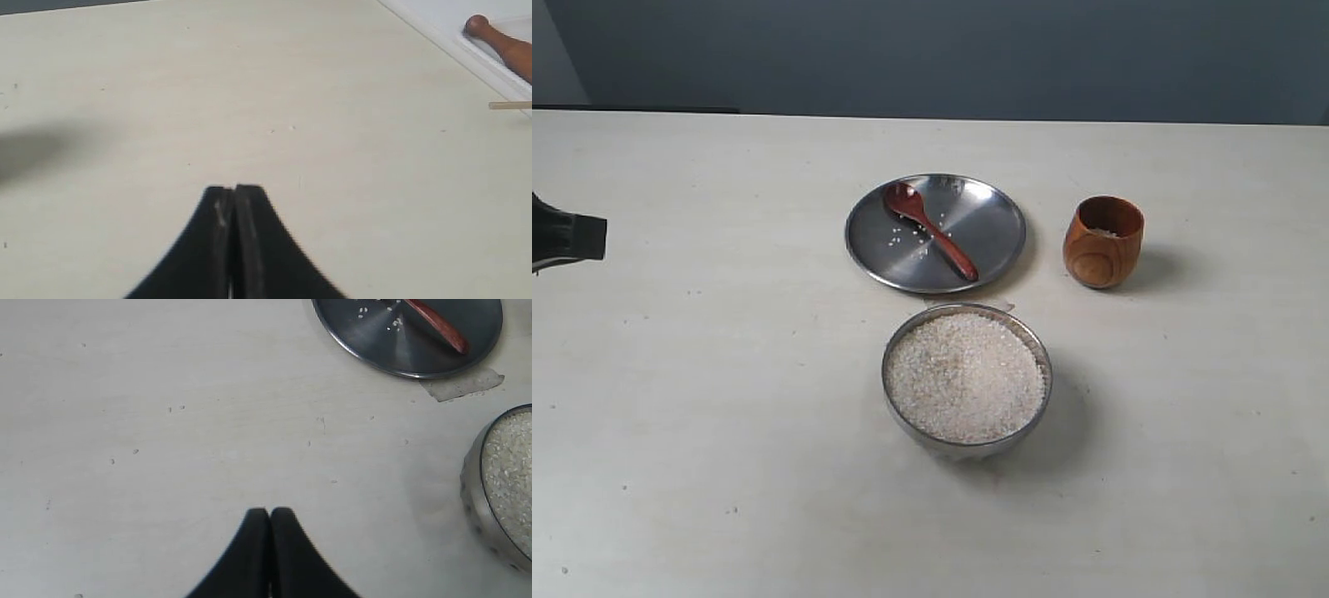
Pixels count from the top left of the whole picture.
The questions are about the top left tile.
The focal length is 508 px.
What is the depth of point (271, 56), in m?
0.541
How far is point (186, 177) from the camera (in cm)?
38.4
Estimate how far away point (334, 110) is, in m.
0.457
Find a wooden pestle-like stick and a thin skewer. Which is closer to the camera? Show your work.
Wooden pestle-like stick: pixel (520, 55), depth ≈ 47.1 cm
Thin skewer: pixel (530, 105), depth ≈ 42.5 cm
Comparison: 42.5 < 47.1
Closer: thin skewer
